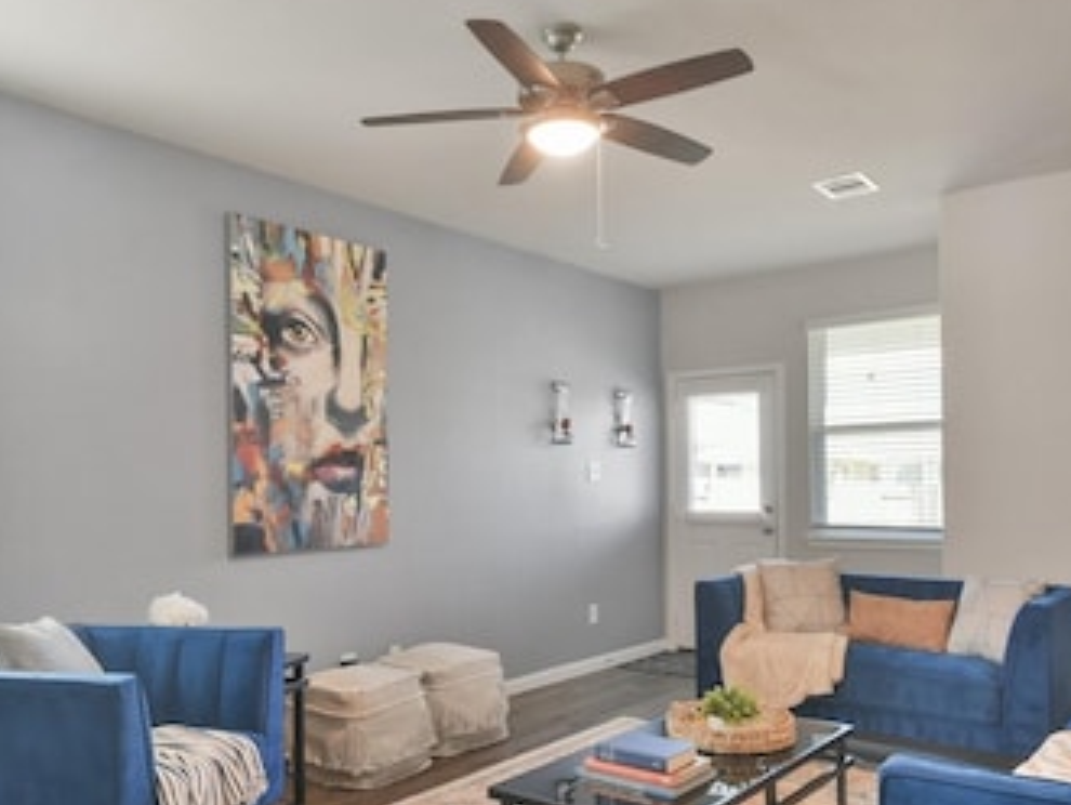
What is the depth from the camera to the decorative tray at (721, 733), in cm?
268.4
